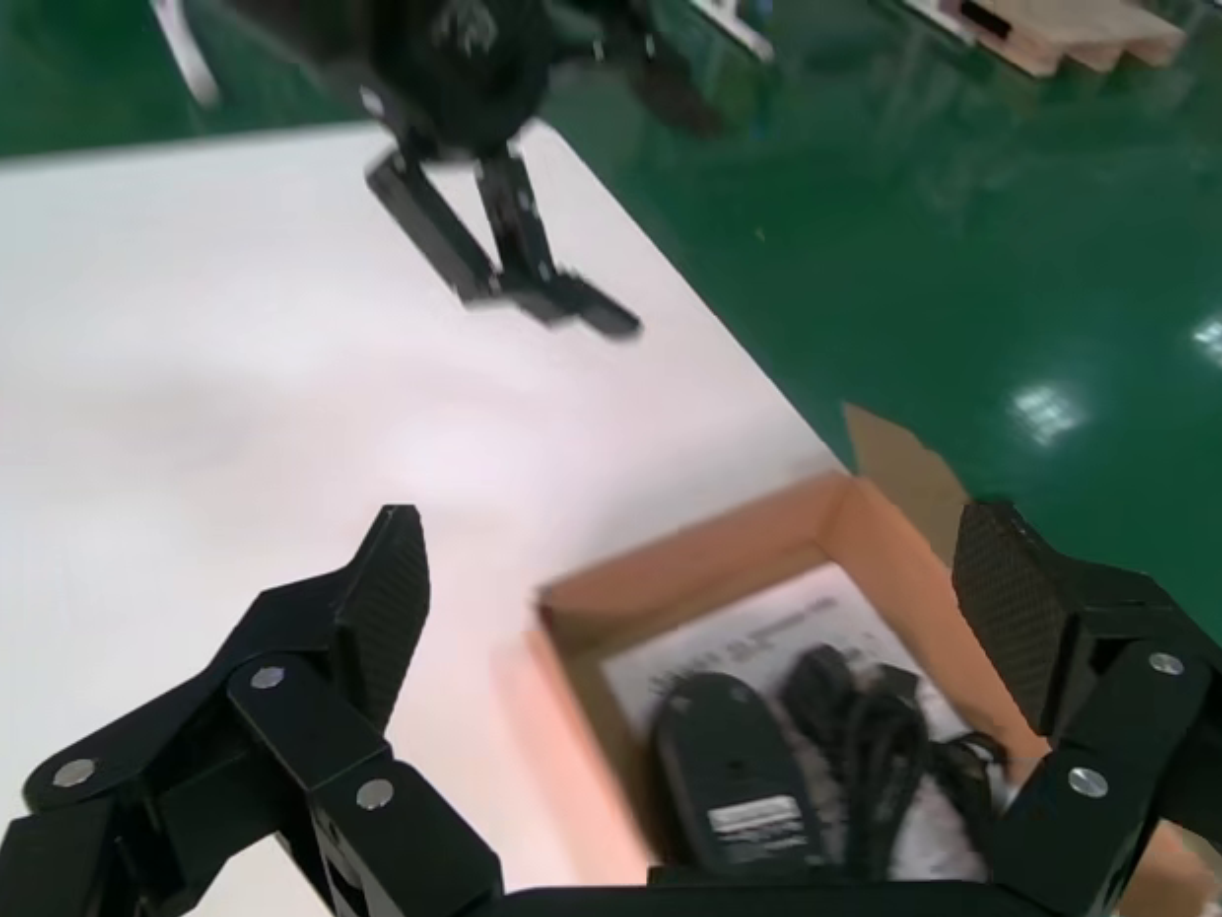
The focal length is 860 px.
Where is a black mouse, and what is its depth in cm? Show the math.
Pixel: (730, 766)
Endpoints: (669, 800), (792, 757)
Size in the image = sqrt((792 - 669)**2 + (800 - 757)**2) = 130 px
Actual size ~ 5.4 cm
Depth = focal length * actual size / size in the image = 860 * 5.4 / 130 = 35.7 cm
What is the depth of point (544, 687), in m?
0.394
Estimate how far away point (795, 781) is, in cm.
34.4
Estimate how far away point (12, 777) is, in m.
0.332
